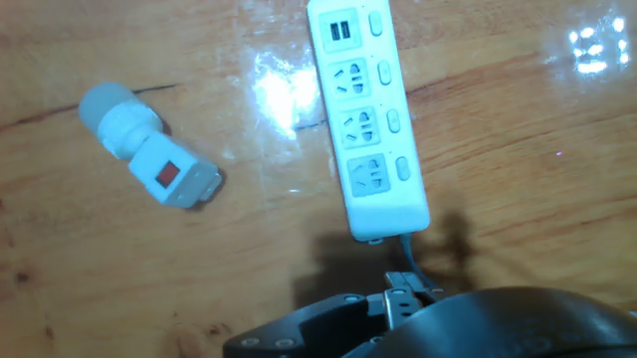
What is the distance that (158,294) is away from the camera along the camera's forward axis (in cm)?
42.0

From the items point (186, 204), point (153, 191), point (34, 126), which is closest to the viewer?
point (153, 191)

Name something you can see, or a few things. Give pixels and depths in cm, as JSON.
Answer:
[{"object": "strip", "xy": [362, 118], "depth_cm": 39.1}]

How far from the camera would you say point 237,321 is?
424 millimetres

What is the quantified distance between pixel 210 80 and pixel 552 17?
1.063ft

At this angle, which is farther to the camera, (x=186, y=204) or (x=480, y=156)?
(x=480, y=156)

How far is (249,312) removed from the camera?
424 mm

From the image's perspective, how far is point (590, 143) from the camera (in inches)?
16.91

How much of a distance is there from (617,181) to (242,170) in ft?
1.172

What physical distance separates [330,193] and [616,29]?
0.312 m

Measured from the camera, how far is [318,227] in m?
0.423

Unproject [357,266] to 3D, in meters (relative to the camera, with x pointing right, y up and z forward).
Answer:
(0.031, -0.081, 0.426)

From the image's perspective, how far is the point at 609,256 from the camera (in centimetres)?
43.5

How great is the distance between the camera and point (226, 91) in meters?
0.413

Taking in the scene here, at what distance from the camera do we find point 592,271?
1.428 ft

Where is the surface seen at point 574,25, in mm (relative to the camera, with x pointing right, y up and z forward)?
(235, 146, 424)

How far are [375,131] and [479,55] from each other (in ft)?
0.424

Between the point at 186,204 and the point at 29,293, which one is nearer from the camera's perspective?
the point at 186,204
